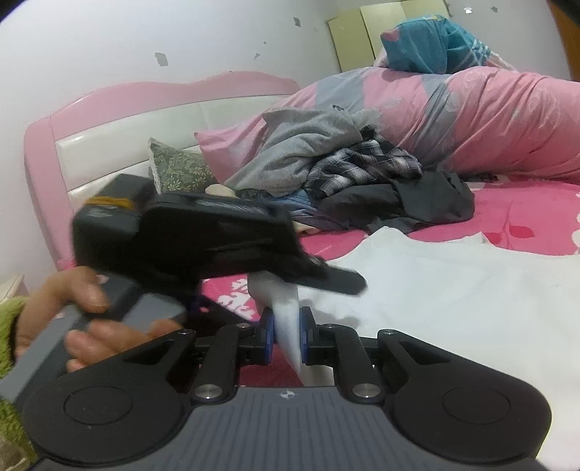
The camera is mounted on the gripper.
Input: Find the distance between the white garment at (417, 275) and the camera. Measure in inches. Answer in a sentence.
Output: Along the camera's viewing axis, the white garment at (417, 275) is 10.0 in out.
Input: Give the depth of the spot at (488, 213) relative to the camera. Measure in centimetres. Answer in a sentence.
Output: The spot at (488, 213) lies at roughly 37.1 cm from the camera.
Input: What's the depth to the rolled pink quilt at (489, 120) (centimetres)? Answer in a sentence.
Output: In camera coordinates, the rolled pink quilt at (489, 120) has a depth of 40.8 cm.
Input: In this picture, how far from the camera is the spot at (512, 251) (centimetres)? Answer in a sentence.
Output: The spot at (512, 251) lies at roughly 24.3 cm from the camera.
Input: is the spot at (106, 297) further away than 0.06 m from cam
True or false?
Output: True
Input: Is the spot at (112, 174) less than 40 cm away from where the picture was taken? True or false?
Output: False
